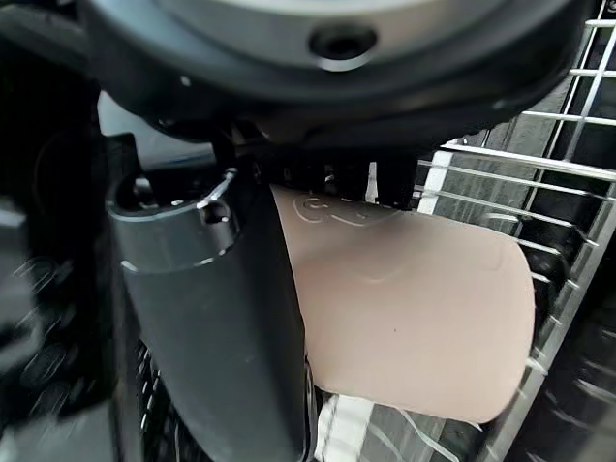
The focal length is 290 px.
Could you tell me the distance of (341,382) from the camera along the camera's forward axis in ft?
0.29

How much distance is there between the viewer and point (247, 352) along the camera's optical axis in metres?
0.06

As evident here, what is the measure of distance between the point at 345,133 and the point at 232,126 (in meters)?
0.02

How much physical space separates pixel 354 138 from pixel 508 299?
0.234 feet

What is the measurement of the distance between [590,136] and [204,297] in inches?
10.48

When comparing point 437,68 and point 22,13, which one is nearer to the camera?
point 437,68

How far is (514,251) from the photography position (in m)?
0.09

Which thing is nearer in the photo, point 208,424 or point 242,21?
point 242,21

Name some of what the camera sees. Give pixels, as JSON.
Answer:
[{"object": "beige plastic cup", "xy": [414, 308]}]

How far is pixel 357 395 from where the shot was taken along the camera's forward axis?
0.297 ft

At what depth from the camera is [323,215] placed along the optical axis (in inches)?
3.86

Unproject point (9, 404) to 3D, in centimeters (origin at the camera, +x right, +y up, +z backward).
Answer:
(-15.0, -8.7, -13.9)

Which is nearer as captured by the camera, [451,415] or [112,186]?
[112,186]

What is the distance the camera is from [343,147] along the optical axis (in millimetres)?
68

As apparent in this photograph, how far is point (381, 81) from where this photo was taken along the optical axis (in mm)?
46

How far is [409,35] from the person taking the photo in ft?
0.14

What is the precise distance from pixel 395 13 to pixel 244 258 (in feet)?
0.15

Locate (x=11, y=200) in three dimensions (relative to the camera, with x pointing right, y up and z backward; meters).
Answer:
(-0.131, 0.014, -0.126)
